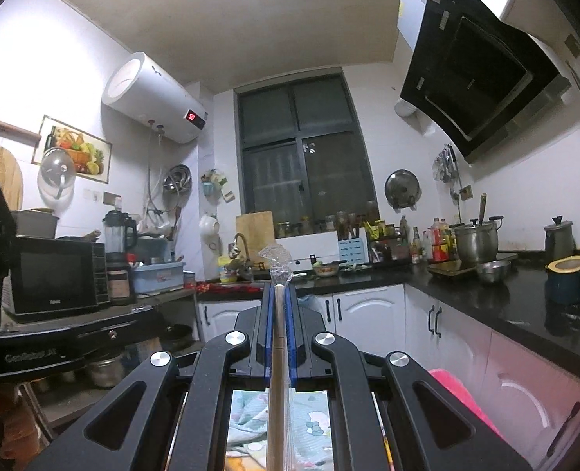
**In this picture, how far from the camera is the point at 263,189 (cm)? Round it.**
217

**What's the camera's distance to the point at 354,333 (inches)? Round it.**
49

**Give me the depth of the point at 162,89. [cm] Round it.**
118

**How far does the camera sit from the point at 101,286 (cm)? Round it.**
75

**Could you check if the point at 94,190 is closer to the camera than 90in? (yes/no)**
yes

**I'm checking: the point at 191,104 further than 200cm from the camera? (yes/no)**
no

